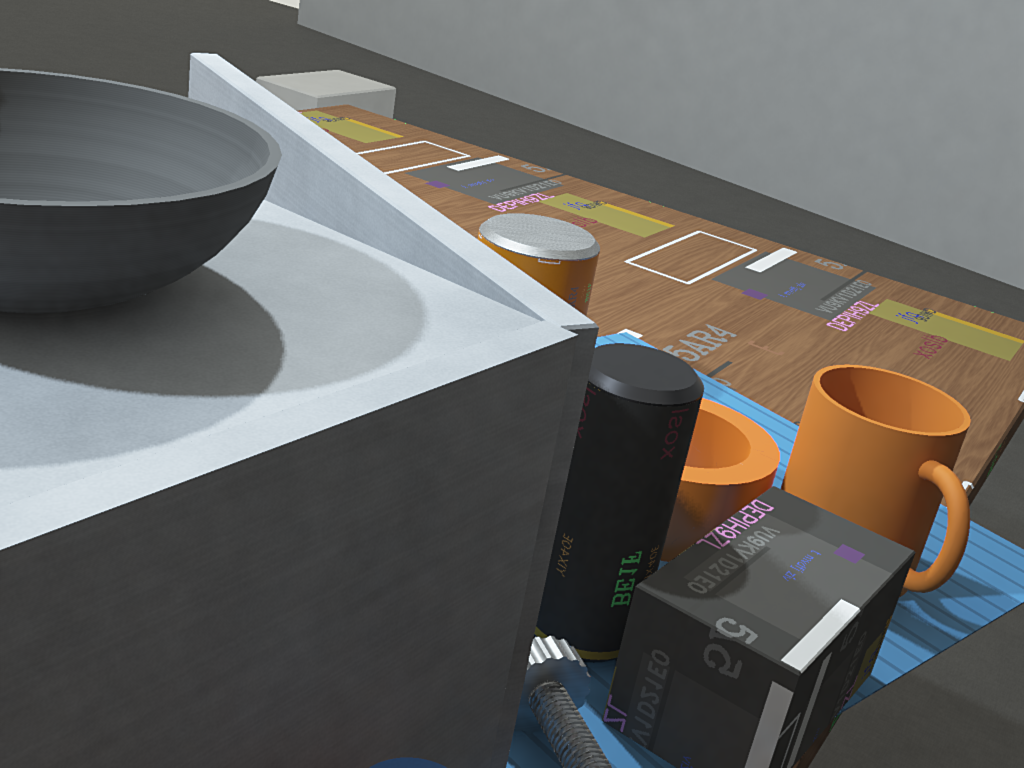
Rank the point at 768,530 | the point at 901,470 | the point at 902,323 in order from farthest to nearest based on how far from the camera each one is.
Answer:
the point at 902,323, the point at 901,470, the point at 768,530

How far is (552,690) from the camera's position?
452mm

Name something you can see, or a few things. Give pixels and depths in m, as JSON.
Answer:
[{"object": "mug", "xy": [884, 461], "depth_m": 0.561}, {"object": "box", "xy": [755, 636], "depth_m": 0.432}]

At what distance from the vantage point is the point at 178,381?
0.262 meters

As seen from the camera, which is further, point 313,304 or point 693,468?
point 693,468

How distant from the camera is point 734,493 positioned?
0.586m

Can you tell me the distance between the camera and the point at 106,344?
0.895ft

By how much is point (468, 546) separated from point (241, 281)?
96mm

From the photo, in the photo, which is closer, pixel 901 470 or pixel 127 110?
pixel 127 110

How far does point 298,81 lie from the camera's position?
2645 millimetres

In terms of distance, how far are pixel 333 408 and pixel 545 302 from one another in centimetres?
10.3

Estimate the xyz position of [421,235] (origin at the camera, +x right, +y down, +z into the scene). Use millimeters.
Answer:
(-31, -50, 396)

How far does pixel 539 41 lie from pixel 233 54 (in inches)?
49.68

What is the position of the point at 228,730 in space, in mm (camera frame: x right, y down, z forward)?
(-65, 79, 266)

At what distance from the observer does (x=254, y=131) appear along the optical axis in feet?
1.046

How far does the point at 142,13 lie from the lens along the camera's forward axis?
17.381ft

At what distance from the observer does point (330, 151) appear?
46.0 centimetres

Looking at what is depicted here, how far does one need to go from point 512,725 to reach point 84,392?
0.686 ft
